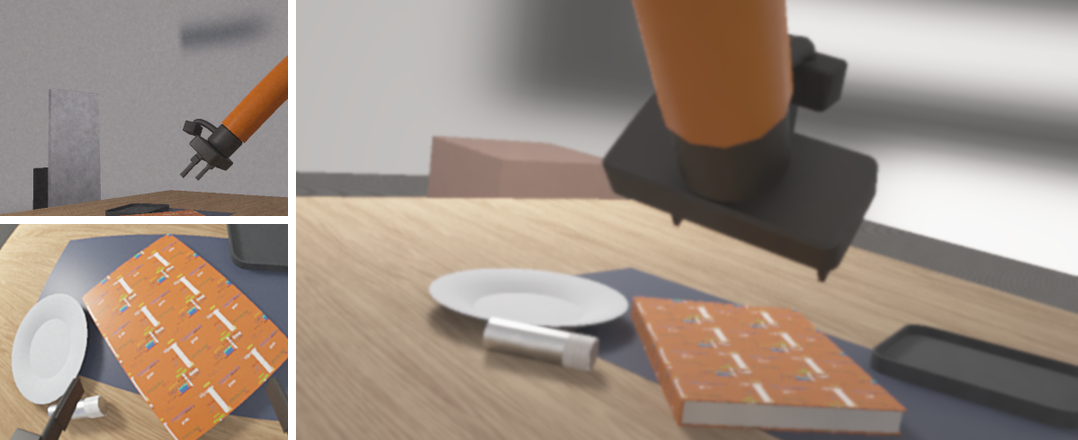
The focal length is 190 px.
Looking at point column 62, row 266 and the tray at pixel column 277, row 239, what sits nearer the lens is the tray at pixel column 277, row 239.
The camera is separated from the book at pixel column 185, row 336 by 17.3 cm.
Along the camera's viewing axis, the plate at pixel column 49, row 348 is 23.8 cm out.
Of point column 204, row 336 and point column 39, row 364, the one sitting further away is point column 39, row 364.
